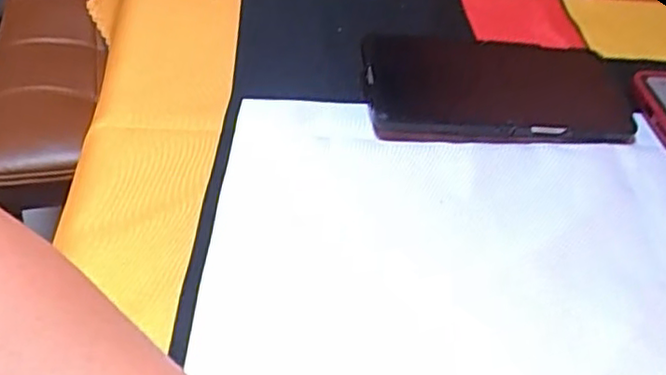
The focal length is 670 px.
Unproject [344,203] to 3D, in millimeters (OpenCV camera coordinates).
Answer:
(7, 10, 403)

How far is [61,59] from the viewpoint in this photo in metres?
0.99

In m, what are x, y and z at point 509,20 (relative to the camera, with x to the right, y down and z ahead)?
(0.133, -0.126, 0.505)

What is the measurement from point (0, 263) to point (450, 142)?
0.814ft

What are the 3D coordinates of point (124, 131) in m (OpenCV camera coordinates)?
(-0.117, -0.031, 0.378)

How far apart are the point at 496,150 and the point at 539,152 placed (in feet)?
0.09

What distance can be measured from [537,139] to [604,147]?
4.0 centimetres

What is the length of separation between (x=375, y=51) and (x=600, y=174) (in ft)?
0.49

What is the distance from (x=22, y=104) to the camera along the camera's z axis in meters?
0.91

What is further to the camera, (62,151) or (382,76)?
(62,151)

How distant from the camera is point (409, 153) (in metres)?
0.39

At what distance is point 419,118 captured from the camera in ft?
1.27

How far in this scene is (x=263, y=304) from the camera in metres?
0.43

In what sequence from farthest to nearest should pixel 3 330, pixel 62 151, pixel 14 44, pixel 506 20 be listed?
pixel 14 44 > pixel 62 151 > pixel 506 20 > pixel 3 330

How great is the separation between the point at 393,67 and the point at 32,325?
0.26m

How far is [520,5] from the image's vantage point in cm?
50.4

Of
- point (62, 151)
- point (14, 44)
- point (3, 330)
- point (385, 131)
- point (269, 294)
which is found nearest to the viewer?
point (3, 330)

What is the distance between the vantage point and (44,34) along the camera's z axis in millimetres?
993

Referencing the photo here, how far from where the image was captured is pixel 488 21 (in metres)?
0.51

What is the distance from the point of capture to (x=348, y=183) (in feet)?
1.33

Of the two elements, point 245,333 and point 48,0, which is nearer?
point 245,333

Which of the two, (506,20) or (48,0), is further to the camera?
(48,0)

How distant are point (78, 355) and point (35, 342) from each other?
0.046 ft
